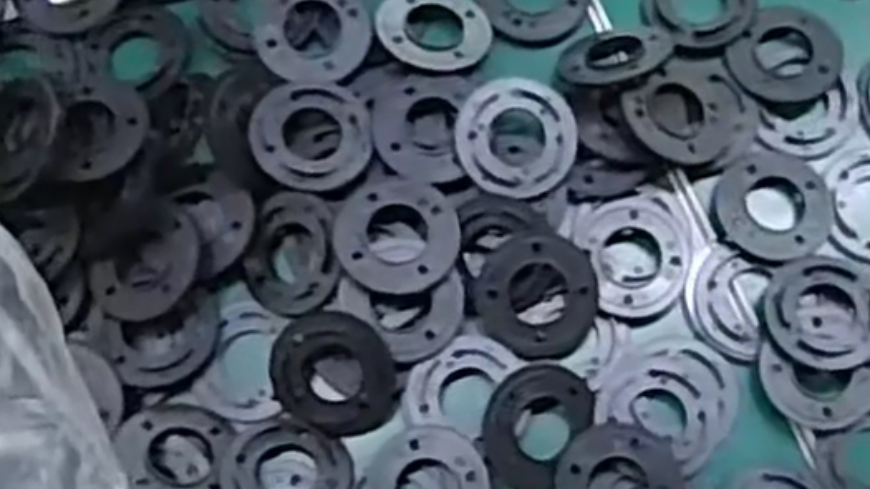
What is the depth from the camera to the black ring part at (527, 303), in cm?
41.2
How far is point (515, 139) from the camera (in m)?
0.42
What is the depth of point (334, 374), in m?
0.40
